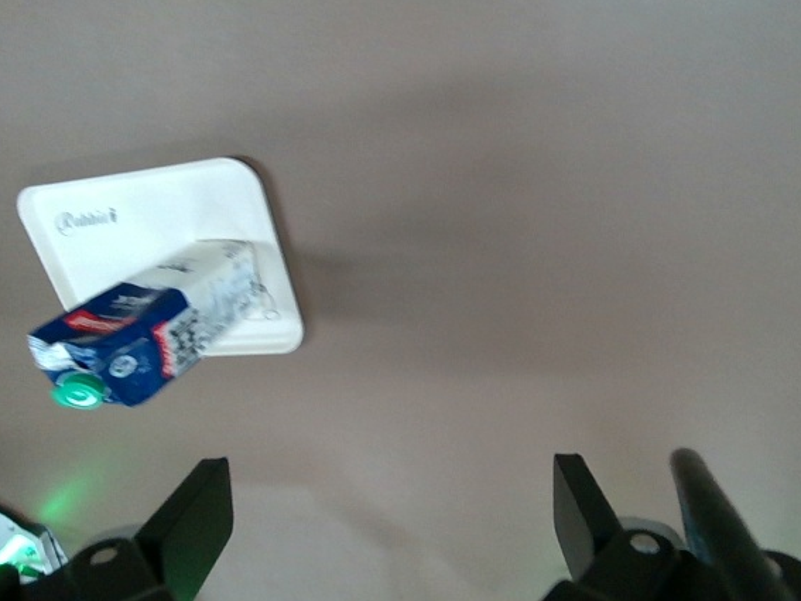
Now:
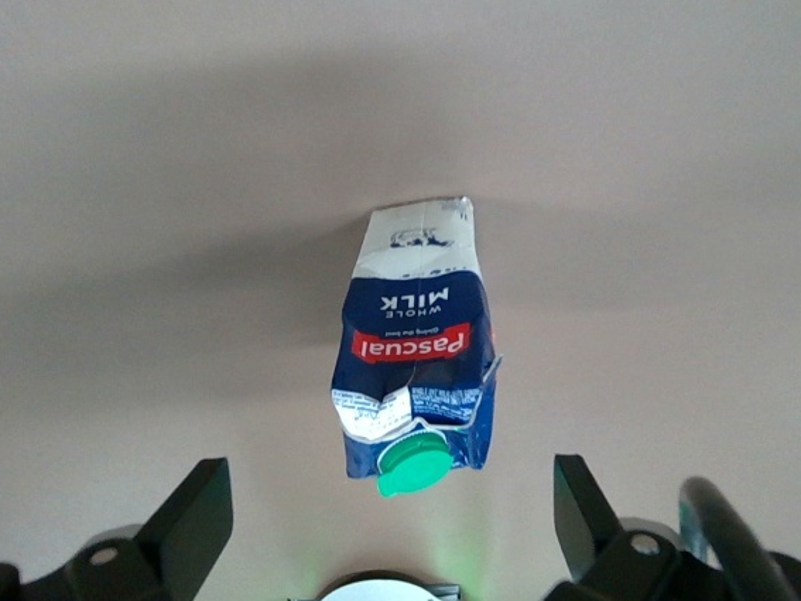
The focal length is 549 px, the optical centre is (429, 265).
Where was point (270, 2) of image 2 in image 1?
[702, 35]
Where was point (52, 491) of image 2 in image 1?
[425, 434]
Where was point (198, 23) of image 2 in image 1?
[638, 56]
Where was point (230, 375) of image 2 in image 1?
[595, 348]
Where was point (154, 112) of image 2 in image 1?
[586, 127]
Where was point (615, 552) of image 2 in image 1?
on the gripper
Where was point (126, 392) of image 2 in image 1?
[505, 356]
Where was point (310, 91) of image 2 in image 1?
[721, 106]
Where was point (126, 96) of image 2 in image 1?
[566, 115]
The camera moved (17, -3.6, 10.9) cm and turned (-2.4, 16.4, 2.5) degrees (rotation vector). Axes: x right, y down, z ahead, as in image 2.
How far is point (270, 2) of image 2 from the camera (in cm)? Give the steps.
Same point in image 1: (702, 35)
Lens distortion: small
Corrected for the turn = (702, 35) rotated by (2.4, -16.4, -2.5) degrees = (520, 22)
Shift in x = 520 - 270 = 250 px
Pixels from centre = 520 - 429 = 91 px
Depth = (focal length * move right - pixels from centre * move ahead) / shift = (549 * 17 - 91 * 10.9) / 250 = (9333 - 991.9) / 250 = 8341.1 / 250 = 33.4 cm
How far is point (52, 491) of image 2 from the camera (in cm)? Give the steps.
Same point in image 1: (425, 434)
Lens distortion: small
Corrected for the turn = (425, 434) rotated by (2.4, -16.4, -2.5) degrees = (271, 419)
Shift in x = 271 - 52 = 219 px
Pixels from centre = 271 - 429 = -158 px
Depth = (focal length * move right - pixels from centre * move ahead) / shift = (549 * 17 - (-158) * 10.9) / 219 = (9333 - (-1722.2)) / 219 = 11055.2 / 219 = 50.5 cm
